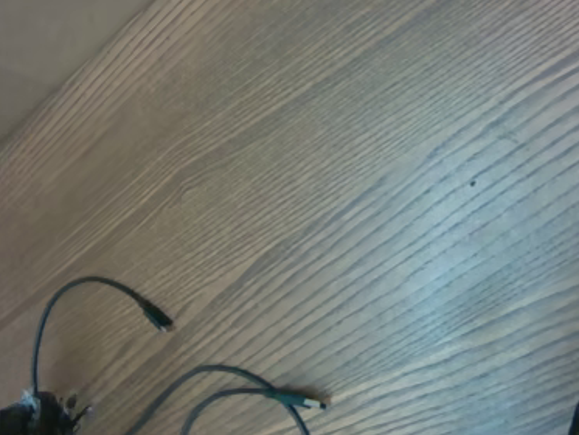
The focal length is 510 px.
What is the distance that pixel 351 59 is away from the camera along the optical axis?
374mm

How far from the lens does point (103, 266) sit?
0.47 meters

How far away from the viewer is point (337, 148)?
1.227 ft

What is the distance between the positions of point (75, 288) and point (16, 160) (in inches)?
6.00

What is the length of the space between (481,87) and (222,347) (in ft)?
0.90

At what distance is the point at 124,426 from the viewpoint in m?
0.44

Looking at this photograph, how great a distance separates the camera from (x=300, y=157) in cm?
38.7

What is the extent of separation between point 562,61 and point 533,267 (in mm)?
132

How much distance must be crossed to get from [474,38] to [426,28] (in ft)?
0.11

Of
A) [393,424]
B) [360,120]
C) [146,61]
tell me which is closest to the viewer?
[393,424]

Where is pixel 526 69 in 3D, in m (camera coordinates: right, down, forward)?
(0.154, -0.096, 0.319)

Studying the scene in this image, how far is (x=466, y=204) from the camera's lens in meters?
0.33

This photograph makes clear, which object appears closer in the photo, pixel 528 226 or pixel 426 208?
pixel 528 226

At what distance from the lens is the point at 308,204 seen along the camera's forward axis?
15.00 inches

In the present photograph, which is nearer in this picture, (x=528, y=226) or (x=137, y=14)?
(x=528, y=226)

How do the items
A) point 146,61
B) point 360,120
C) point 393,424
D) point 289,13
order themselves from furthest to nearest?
point 146,61 → point 289,13 → point 360,120 → point 393,424

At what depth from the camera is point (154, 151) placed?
0.45 meters

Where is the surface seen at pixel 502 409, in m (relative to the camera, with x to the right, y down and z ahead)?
(0.137, 0.123, 0.309)

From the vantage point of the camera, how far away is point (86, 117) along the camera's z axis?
490 millimetres

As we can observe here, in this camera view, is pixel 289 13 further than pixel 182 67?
No

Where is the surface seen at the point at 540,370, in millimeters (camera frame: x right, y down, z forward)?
(158, 96, 301)

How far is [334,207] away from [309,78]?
10.2cm

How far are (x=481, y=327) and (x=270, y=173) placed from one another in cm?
19.2
